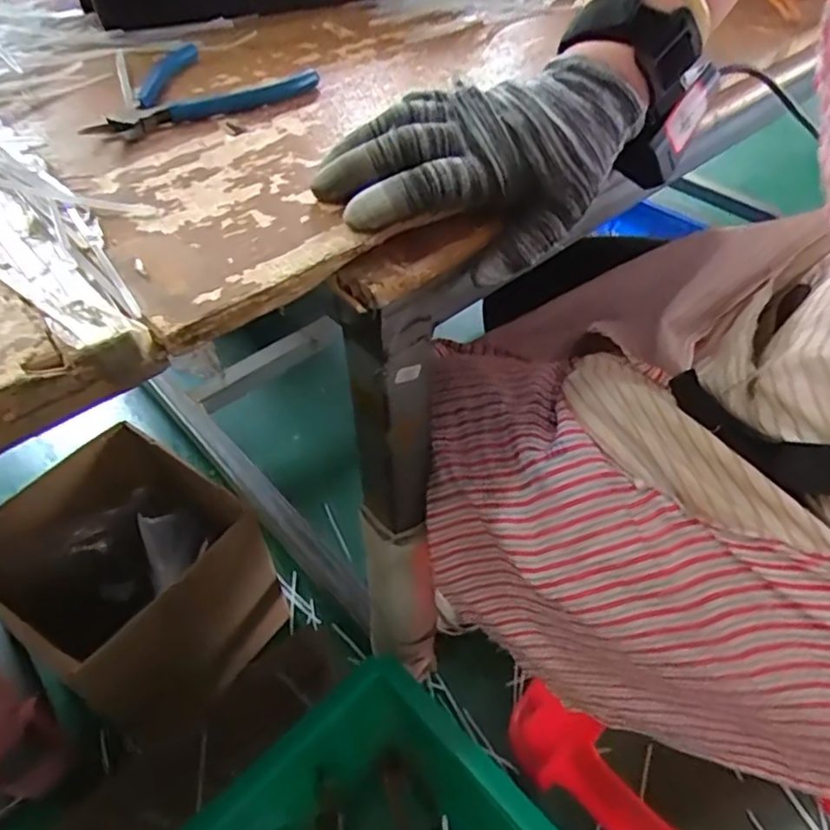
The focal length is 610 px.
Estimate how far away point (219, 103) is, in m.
0.409
